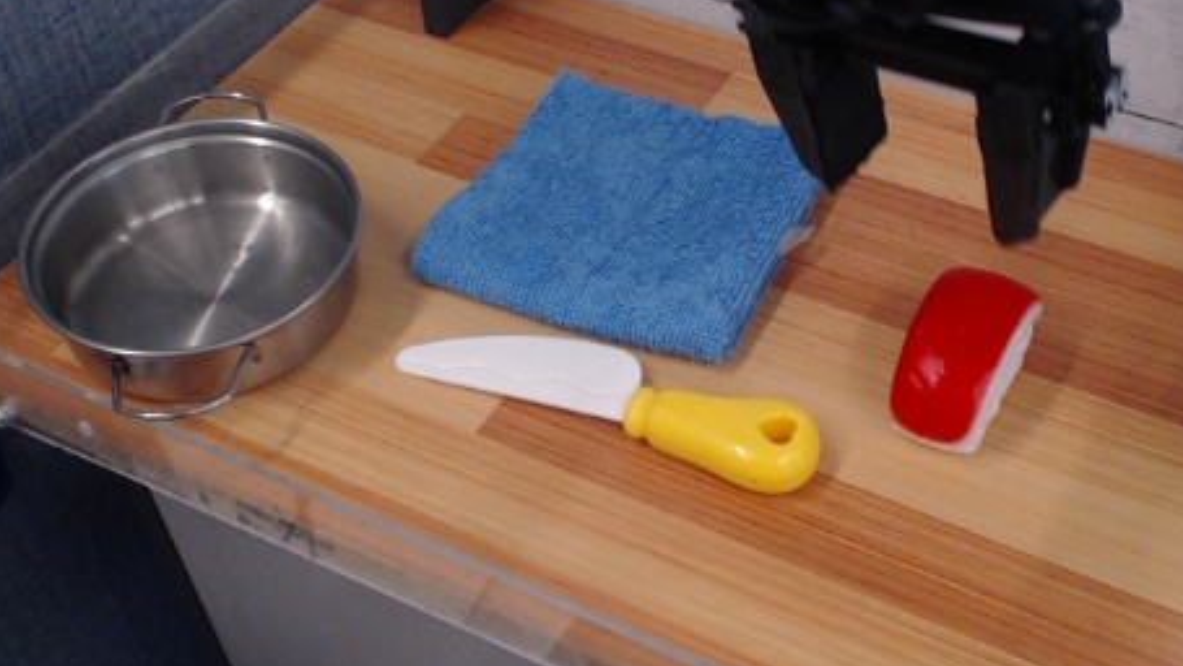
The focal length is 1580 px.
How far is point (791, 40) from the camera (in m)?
0.371
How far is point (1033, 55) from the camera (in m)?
0.335
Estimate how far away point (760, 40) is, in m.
0.376
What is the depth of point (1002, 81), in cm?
33.7
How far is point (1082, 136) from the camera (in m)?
0.365
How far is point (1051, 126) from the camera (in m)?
0.343
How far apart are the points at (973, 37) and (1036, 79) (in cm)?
2.6
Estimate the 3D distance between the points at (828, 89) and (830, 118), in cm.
0.8
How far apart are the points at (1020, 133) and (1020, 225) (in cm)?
3.0
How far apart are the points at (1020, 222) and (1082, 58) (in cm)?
4.6
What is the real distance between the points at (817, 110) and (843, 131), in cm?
1.5
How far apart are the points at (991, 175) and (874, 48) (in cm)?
4.1
